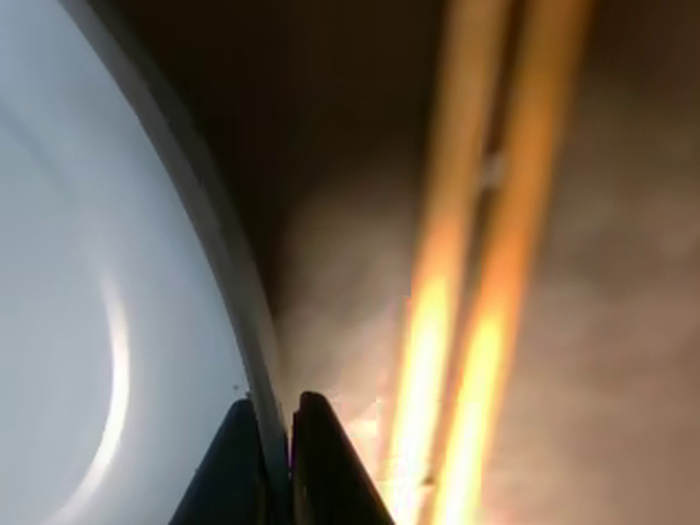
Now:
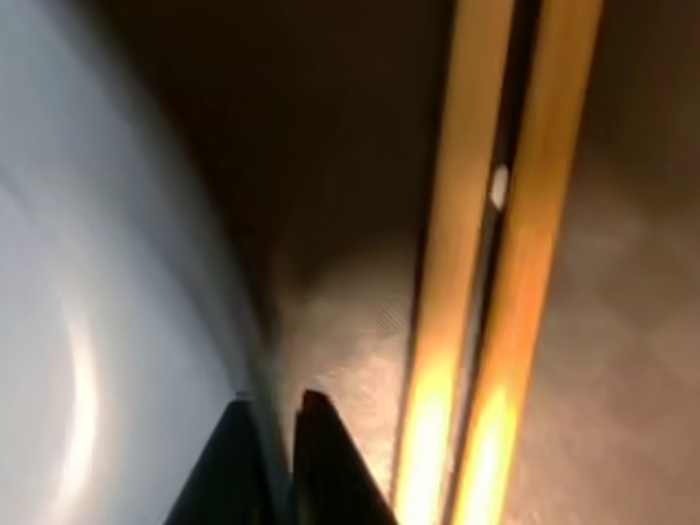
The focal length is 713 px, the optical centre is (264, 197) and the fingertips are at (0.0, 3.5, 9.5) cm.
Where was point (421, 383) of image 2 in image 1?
[419, 305]
